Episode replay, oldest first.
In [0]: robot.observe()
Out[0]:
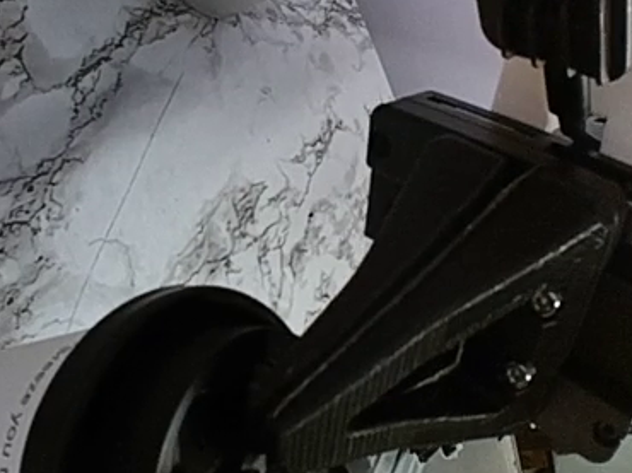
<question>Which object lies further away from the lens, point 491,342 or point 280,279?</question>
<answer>point 280,279</answer>
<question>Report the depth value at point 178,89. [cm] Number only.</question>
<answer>29</answer>
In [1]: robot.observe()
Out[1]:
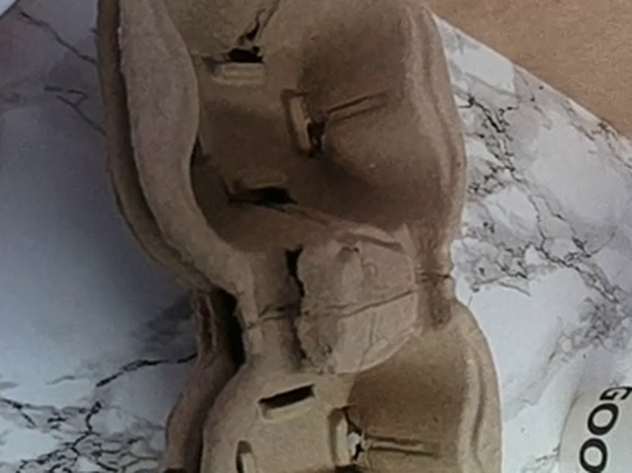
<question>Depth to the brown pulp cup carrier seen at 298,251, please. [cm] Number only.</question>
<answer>13</answer>
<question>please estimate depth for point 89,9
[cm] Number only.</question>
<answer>16</answer>
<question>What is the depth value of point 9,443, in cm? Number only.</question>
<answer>14</answer>
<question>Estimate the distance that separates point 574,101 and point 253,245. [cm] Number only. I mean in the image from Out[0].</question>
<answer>23</answer>
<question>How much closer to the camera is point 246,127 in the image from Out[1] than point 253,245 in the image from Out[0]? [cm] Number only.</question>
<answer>15</answer>
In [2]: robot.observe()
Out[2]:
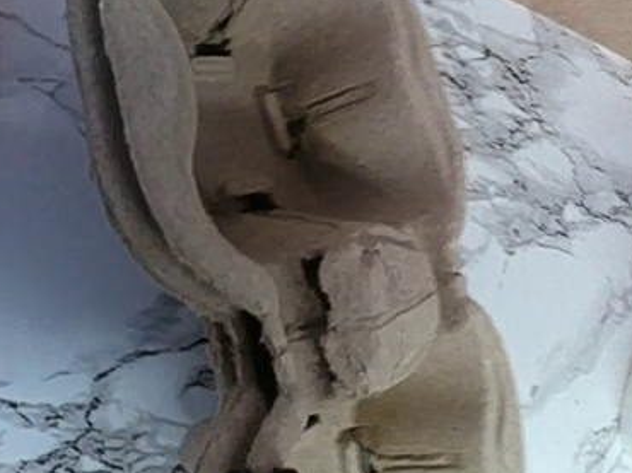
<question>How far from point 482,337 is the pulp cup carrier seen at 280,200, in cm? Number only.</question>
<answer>7</answer>
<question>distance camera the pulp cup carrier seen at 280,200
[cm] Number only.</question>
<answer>17</answer>
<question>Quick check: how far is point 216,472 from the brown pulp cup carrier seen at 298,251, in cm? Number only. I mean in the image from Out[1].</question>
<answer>5</answer>
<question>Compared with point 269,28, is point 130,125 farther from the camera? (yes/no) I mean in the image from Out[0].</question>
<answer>no</answer>
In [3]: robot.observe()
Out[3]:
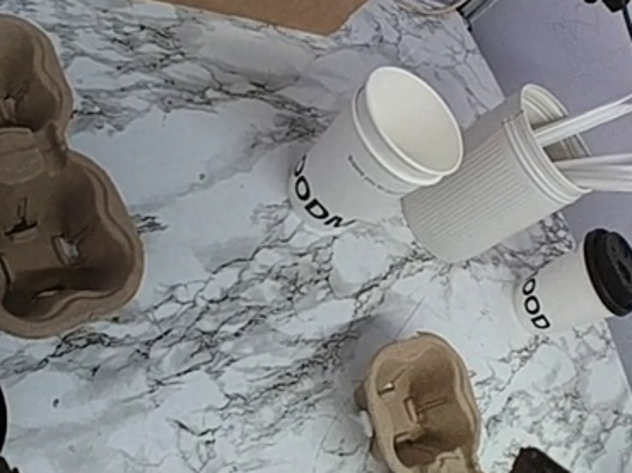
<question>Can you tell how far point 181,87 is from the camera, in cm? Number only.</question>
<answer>45</answer>
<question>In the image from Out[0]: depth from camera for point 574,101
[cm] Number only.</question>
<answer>12</answer>
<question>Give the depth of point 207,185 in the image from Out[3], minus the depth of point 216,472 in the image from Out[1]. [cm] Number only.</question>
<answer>31</answer>
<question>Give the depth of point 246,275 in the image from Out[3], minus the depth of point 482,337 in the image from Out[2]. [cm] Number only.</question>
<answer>26</answer>
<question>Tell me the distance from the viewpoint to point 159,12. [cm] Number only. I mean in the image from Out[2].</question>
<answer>10</answer>
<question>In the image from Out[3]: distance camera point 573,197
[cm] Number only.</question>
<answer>45</answer>
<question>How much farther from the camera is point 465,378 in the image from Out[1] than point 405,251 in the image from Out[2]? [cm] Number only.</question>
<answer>4</answer>
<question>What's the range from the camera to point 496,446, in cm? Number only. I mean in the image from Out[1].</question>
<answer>17</answer>
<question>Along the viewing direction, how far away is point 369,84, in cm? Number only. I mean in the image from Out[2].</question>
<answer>16</answer>
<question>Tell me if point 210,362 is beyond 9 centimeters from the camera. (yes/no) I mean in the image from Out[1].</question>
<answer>yes</answer>
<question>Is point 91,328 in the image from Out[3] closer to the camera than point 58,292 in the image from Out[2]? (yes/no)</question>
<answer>no</answer>
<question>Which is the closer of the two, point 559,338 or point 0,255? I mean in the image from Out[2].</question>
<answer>point 0,255</answer>
